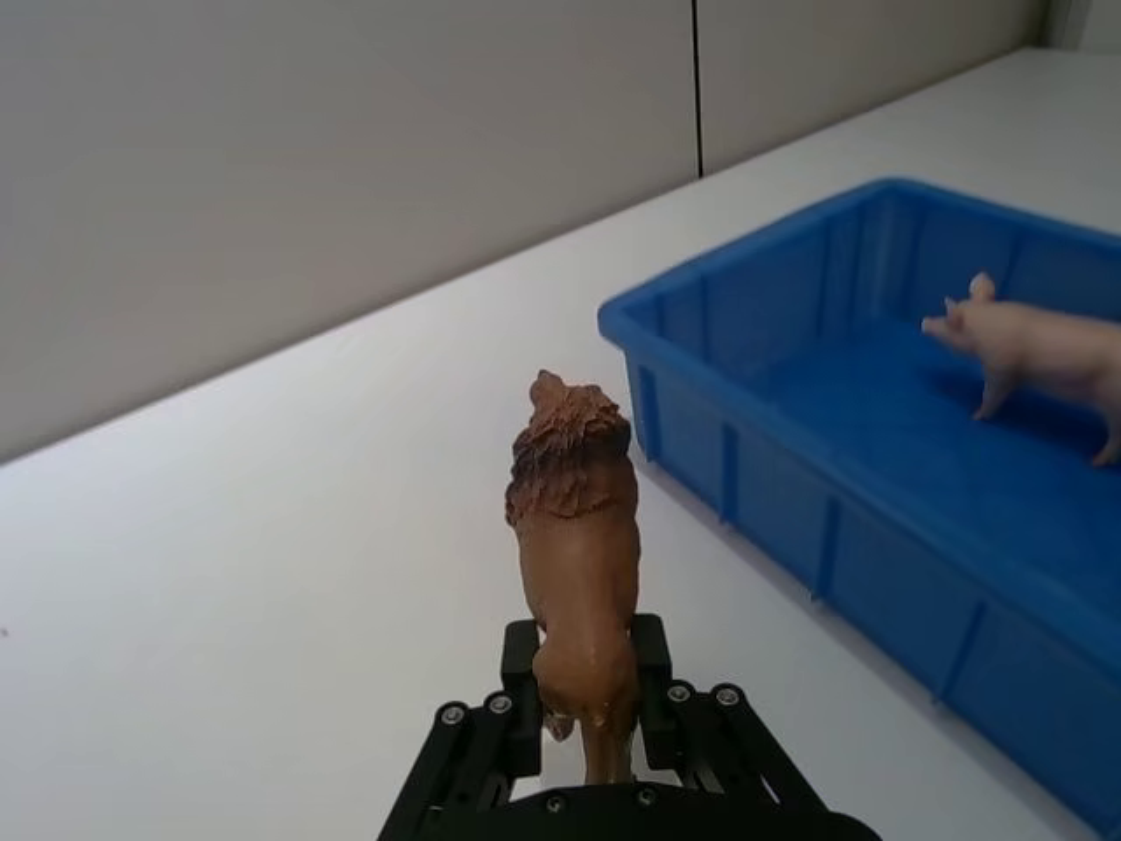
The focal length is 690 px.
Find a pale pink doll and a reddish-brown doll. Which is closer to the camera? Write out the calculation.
Pale pink doll: pixel (1046, 353), depth ≈ 25.4 cm
Reddish-brown doll: pixel (575, 554), depth ≈ 16.1 cm
Comparison: 16.1 < 25.4
Closer: reddish-brown doll
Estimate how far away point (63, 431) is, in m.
0.38
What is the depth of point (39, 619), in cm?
27.0
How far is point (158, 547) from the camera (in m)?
0.29
